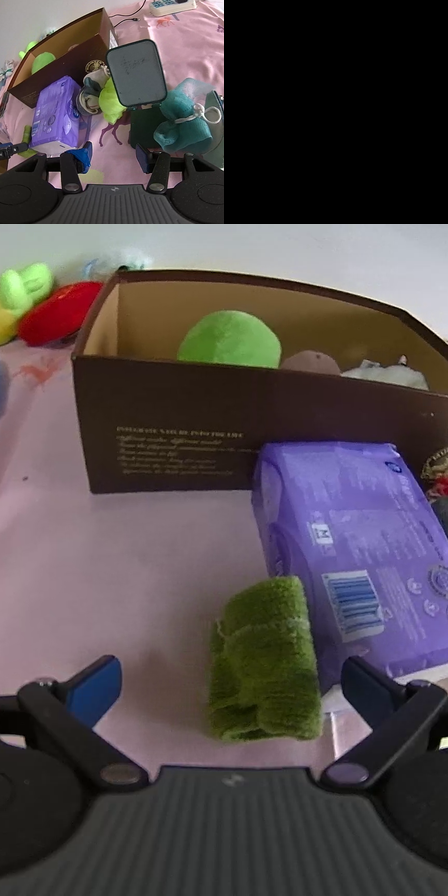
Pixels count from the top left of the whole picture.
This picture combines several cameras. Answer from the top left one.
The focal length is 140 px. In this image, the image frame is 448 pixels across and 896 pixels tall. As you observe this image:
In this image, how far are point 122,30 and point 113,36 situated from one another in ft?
0.37

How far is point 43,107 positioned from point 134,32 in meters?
0.33

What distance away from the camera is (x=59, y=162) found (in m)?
0.08

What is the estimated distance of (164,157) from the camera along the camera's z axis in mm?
83

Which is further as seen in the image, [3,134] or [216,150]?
[3,134]

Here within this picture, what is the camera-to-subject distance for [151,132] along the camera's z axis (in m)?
0.21

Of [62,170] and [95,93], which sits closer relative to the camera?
[62,170]

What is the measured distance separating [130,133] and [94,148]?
7.0cm

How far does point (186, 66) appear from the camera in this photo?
0.25 metres

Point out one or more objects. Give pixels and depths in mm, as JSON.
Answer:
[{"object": "teal pouf", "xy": [179, 123], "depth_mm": 174}]

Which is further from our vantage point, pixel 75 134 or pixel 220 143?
pixel 75 134

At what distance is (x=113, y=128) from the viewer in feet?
0.84

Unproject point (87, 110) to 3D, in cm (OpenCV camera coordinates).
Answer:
(-4.6, -0.3, 26.7)

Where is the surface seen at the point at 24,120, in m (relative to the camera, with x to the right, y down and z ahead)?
(-0.282, 0.028, 0.405)

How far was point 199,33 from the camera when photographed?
0.28 m

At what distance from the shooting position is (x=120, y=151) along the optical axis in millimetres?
228

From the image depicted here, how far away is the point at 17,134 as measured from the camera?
391 mm

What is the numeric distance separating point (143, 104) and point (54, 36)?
40.1 cm
